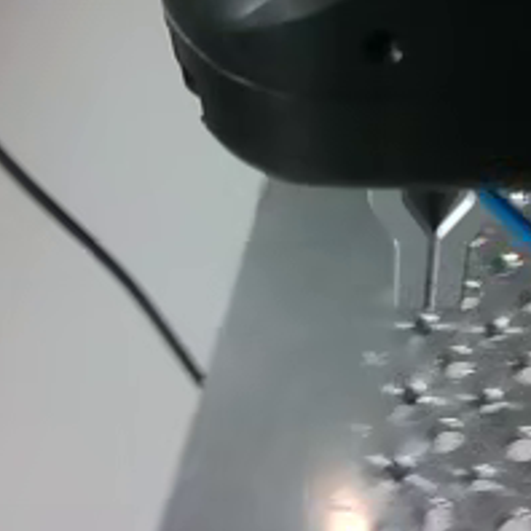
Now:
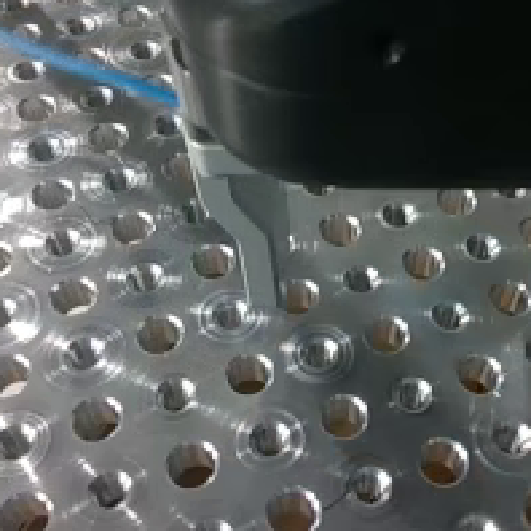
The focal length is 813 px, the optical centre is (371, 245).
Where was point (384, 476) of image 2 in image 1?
out of view
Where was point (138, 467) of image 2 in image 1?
out of view
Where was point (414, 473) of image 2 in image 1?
out of view
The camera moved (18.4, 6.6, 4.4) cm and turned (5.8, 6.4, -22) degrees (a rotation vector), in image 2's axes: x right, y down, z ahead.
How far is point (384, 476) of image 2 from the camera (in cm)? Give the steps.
In image 1: out of view, so can't triangulate
Depth ~ 14.5 cm
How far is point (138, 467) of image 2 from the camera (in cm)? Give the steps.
In image 1: out of view, so can't triangulate
Depth ~ 14.3 cm
